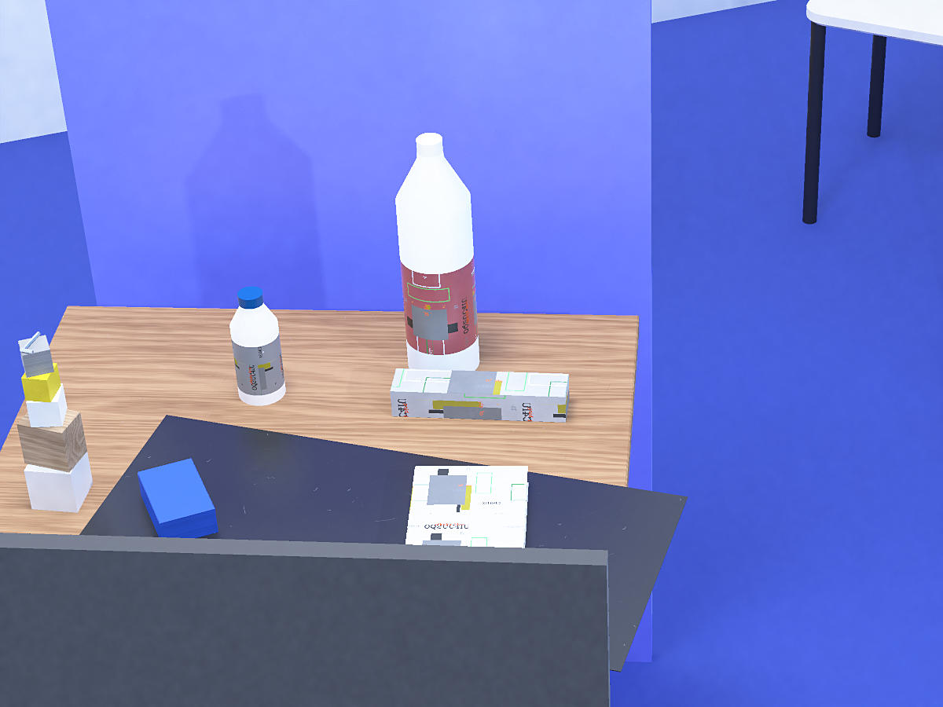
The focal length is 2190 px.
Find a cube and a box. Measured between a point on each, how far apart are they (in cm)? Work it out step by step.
Cube: pixel (48, 411), depth ~ 241.7 cm
Box: pixel (177, 500), depth ~ 243.2 cm
Difference across the image ~ 17.3 cm
Depth difference = 243.2 - 241.7 = 1.5 cm
Straight-line distance = sqrt(difference across the image**2 + depth difference**2) = sqrt(17.3**2 + 1.5**2) = 17.4 cm
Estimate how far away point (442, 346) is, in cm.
263.0
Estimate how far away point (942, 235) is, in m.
4.24
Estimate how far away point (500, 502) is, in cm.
241.9
